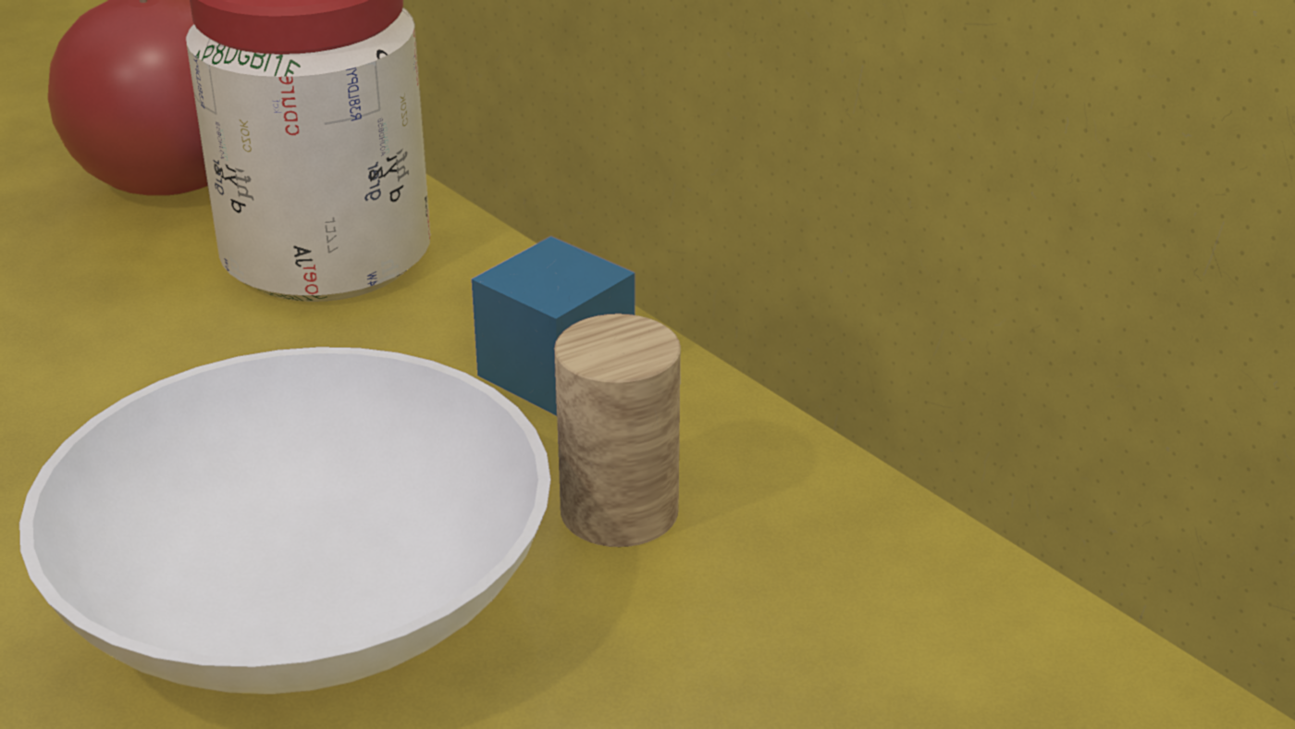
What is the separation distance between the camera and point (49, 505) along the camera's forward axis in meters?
0.436

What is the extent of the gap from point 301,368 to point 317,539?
0.052m

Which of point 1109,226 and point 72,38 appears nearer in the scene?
point 72,38

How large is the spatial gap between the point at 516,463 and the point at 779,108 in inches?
19.50

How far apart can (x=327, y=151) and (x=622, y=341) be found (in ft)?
0.458

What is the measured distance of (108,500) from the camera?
0.456 meters

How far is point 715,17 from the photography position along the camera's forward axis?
0.929 meters

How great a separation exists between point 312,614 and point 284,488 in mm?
53

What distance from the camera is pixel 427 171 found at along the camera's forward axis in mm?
1236

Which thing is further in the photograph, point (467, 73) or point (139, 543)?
point (467, 73)

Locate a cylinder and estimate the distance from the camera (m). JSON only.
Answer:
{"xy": [618, 428], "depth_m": 0.447}

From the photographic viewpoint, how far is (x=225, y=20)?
52.3 cm

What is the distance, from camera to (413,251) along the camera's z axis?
22.85 inches

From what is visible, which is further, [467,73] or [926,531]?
[467,73]

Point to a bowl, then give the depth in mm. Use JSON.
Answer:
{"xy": [286, 517], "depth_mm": 472}

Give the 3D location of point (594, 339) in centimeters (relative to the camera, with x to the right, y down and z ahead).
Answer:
(-1.4, -0.7, 45.5)

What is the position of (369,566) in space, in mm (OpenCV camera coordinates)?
(-72, 53, 455)

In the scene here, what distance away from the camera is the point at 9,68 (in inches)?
28.83

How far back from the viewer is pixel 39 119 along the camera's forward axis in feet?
2.266
